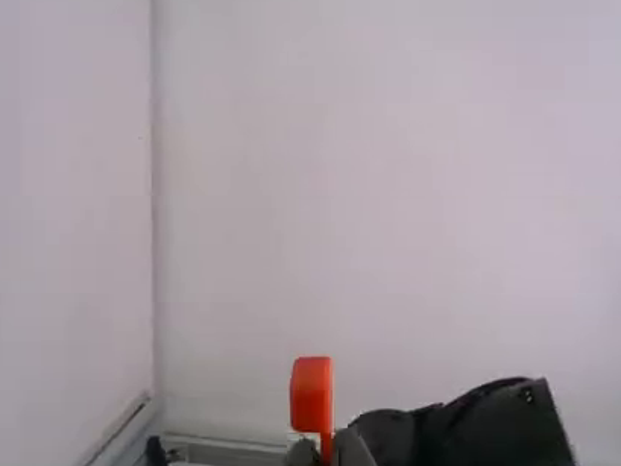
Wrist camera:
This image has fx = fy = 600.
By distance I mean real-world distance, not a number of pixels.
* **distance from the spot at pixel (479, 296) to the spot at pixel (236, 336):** 41 centimeters
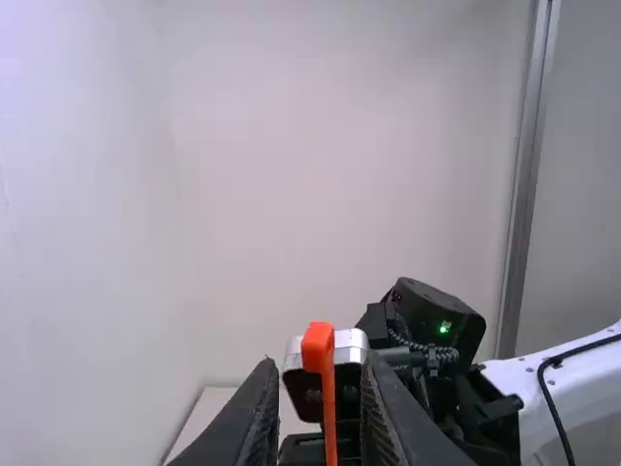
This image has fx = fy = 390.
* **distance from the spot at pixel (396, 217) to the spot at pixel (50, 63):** 71 centimeters
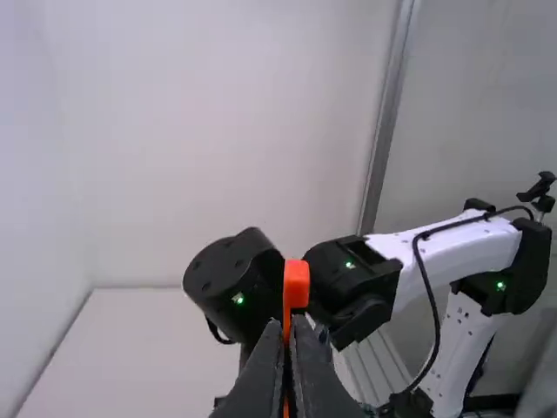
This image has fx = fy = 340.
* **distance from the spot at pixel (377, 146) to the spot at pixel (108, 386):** 84 centimeters
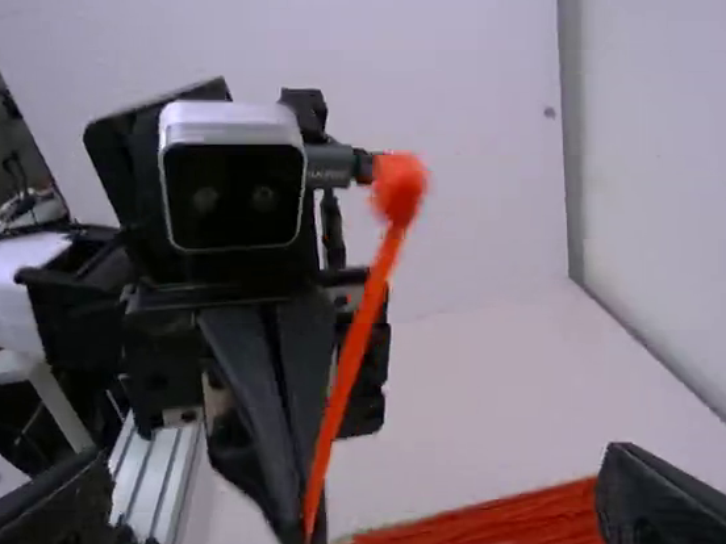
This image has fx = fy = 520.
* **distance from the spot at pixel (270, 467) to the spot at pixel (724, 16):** 60 centimeters
